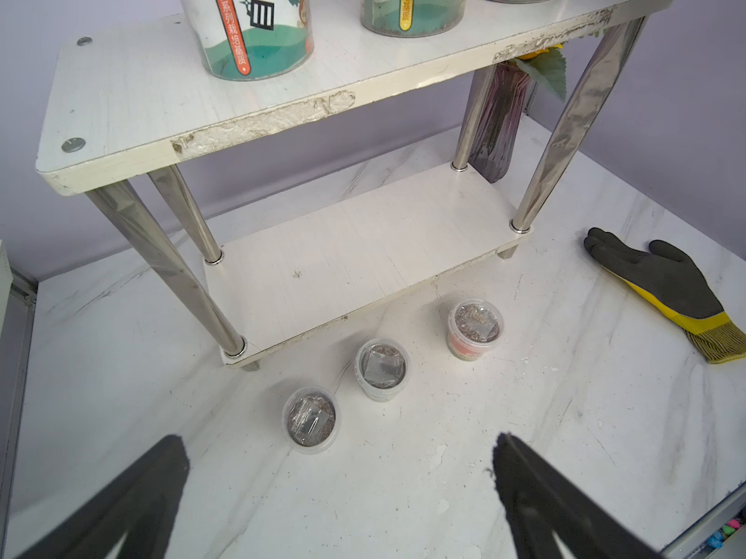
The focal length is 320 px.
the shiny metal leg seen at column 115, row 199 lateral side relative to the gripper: left
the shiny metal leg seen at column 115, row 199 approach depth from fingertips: 14 centimeters
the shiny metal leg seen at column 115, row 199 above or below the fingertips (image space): above
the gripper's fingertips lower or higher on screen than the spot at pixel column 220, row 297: lower
